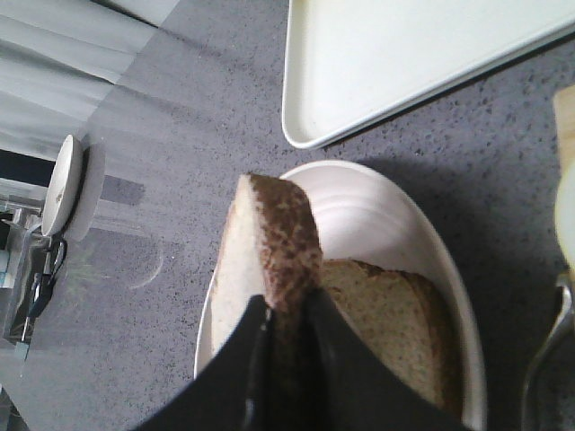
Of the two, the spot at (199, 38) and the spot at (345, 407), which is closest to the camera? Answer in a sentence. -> Of the spot at (199, 38) and the spot at (345, 407), the shallower in depth is the spot at (345, 407).
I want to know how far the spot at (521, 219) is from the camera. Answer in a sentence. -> The distance between the lens and the spot at (521, 219) is 16 centimeters.
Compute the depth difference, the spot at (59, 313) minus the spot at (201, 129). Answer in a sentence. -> The depth offset of the spot at (59, 313) relative to the spot at (201, 129) is 32 centimeters.
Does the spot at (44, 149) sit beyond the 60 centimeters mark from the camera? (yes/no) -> yes
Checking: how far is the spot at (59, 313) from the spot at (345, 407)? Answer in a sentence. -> The vector from the spot at (59, 313) to the spot at (345, 407) has a length of 81 centimeters.
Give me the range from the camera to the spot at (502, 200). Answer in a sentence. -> In this image, the depth of the spot at (502, 200) is roughly 17 centimeters.
